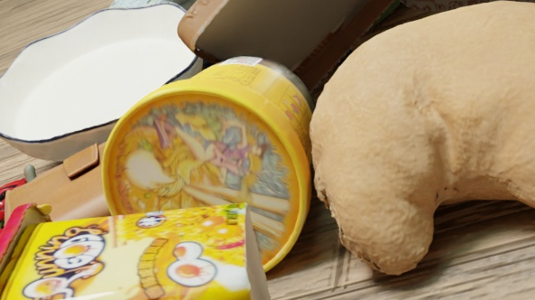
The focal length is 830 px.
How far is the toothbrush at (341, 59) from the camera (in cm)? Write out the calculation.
Opposite edges: (195, 53), (352, 50)
Real span across the line of sight ≈ 14.4 cm
Span in the image = √((352 − 195)² + (53 − 50)²) = 157 px
Depth = focal length × real span / span in the image = 830 × 14.4 / 157 = 76.1 cm
